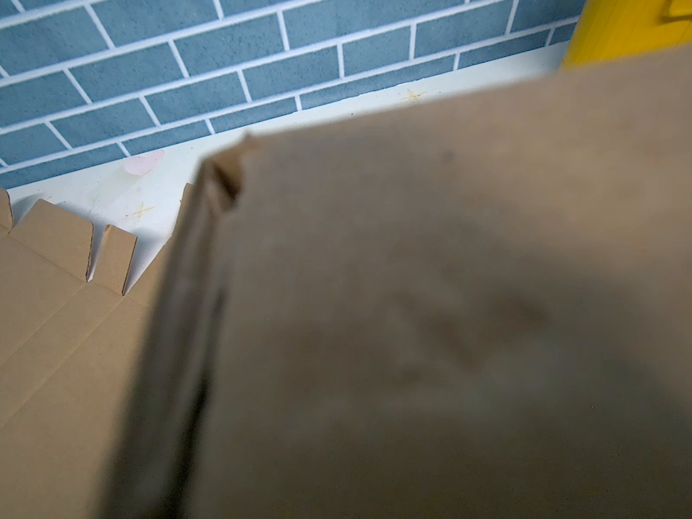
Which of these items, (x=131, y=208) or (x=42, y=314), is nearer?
(x=42, y=314)

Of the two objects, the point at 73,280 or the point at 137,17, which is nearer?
the point at 73,280

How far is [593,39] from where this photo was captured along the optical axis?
0.962 feet

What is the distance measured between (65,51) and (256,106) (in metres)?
0.204

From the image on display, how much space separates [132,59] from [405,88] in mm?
323

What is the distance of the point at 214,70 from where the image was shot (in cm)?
36.6

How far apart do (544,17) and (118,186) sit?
562 millimetres

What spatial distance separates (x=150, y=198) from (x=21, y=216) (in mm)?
165

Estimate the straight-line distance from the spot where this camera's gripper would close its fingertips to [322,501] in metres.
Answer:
0.027

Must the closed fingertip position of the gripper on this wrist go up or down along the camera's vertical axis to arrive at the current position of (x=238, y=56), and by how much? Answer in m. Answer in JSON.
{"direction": "up", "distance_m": 0.285}

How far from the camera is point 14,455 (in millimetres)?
161

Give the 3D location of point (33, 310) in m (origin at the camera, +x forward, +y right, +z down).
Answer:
(0.232, -0.271, 0.040)

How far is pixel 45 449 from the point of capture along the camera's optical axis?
0.532 feet

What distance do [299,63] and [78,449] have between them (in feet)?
1.366

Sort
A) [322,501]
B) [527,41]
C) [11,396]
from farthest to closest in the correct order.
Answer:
[527,41] > [11,396] > [322,501]

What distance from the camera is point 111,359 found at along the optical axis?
196 millimetres

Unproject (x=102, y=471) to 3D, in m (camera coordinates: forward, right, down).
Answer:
(0.151, -0.141, 0.114)

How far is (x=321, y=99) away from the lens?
41.9cm

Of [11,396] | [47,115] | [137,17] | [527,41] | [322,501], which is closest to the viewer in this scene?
[322,501]

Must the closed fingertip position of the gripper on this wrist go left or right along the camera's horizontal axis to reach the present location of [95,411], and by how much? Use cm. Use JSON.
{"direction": "left", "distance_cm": 15.8}

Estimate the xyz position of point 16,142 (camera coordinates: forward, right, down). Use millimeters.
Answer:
(365, -429, -144)

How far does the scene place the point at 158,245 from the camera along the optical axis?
0.871 feet

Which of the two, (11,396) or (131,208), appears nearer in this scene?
(11,396)

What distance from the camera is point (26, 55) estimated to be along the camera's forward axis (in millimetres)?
315

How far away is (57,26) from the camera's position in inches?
12.05

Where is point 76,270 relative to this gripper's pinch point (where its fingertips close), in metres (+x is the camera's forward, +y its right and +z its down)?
(0.163, -0.242, -0.049)

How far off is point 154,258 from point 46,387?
11.3cm
